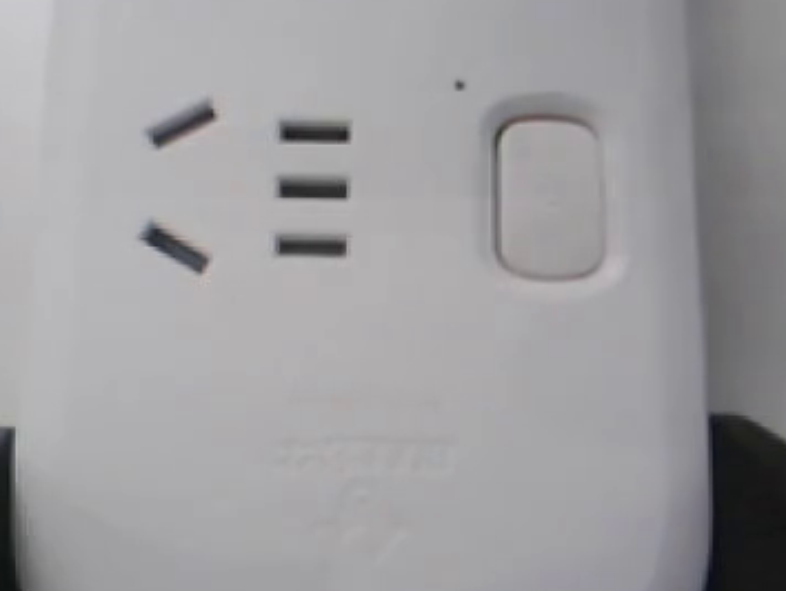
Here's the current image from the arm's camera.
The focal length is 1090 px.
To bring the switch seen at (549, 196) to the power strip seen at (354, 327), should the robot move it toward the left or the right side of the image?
left
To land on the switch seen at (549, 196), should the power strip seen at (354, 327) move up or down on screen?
up
